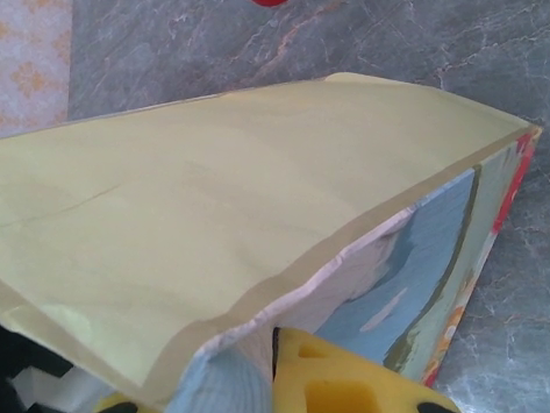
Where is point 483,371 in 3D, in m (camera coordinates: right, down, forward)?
(0.137, 0.108, 0.304)

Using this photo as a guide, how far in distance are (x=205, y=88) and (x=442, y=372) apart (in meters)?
0.352

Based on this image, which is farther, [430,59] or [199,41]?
[199,41]

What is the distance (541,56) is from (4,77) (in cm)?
75.5

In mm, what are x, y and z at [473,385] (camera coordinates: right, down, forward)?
(132, 119, 307)

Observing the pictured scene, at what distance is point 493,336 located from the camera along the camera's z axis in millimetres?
298

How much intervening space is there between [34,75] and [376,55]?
635 mm

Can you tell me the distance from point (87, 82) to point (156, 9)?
188mm

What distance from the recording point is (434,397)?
2.63 inches

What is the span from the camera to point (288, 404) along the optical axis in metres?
0.065

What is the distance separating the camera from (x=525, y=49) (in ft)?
0.919

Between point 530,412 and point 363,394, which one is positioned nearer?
point 363,394

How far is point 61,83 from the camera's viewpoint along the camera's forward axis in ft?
2.561

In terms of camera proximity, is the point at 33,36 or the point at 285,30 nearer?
the point at 285,30

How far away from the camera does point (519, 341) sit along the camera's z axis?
11.36 inches

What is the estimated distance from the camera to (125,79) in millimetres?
597

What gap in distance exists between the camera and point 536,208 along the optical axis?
279 mm

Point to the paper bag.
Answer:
(190, 207)
